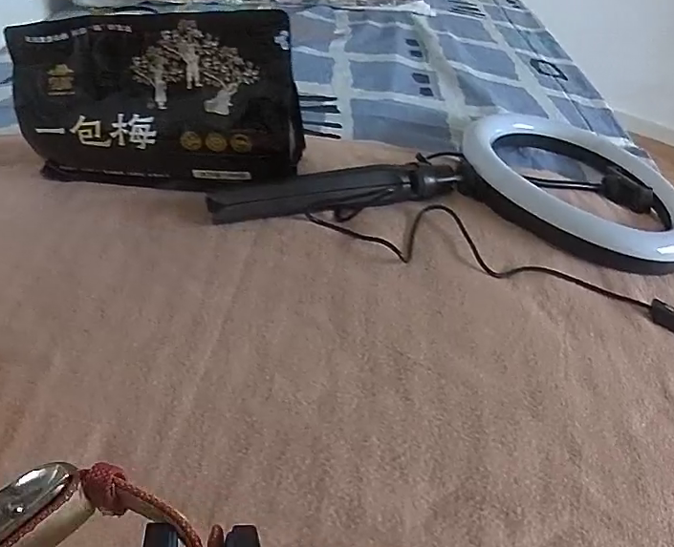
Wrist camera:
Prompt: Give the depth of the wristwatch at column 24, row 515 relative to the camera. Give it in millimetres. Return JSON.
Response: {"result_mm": 104}

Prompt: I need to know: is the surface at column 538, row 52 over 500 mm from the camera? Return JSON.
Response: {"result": true}

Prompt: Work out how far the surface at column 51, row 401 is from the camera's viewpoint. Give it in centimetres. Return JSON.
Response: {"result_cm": 30.1}

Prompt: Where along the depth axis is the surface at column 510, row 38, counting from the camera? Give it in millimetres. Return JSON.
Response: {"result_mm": 1038}

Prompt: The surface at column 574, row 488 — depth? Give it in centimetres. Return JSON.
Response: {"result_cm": 29.7}

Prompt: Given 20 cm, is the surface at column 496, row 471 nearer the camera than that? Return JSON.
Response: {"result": false}

